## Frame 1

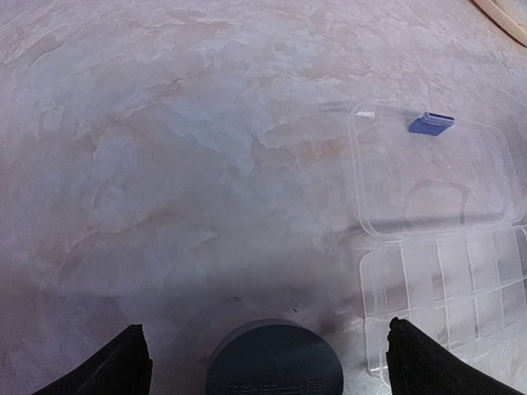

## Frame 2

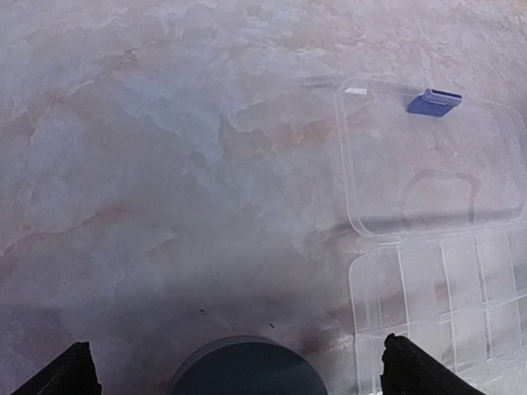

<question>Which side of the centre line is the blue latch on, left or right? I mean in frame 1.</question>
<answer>right</answer>
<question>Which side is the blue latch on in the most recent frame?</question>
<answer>right</answer>
